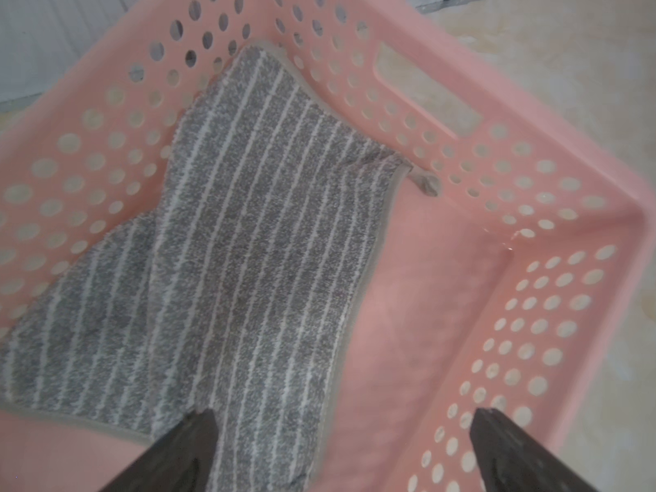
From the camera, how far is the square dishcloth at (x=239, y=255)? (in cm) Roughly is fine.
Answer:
Estimated at 17cm.
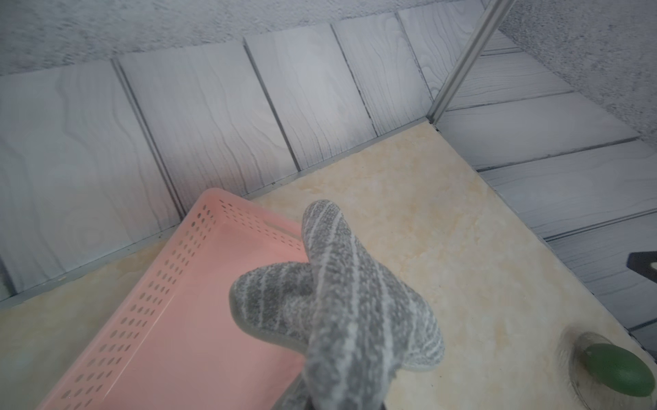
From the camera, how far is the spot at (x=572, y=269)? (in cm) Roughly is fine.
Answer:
Estimated at 55cm.
